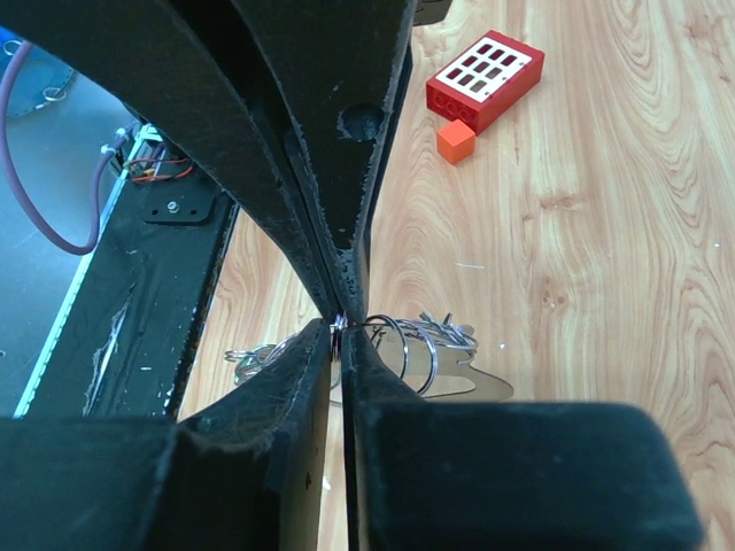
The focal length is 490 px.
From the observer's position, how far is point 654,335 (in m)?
0.353

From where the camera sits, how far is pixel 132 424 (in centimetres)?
3.4

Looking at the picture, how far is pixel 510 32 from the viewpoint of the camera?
20.93 inches

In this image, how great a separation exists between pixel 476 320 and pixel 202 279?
233 millimetres

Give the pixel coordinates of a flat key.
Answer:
(471, 386)

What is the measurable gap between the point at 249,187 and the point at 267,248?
13.59 inches

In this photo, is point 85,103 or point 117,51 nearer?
point 117,51

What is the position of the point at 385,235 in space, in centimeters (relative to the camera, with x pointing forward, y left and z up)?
(42.4, -1.5, 3.4)

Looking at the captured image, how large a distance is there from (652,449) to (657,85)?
21.14 inches

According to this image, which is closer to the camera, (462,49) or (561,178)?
(561,178)

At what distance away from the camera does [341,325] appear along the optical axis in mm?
142

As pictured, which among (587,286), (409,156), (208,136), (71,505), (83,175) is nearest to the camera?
(71,505)

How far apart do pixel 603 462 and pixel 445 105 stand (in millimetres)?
475

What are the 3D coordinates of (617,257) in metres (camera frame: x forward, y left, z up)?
(0.386, -0.194, 0.014)

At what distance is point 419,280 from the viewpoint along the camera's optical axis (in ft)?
1.309

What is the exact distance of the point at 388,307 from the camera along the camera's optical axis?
391mm

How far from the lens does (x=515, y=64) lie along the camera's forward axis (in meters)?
0.459

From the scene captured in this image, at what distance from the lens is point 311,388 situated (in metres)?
0.103
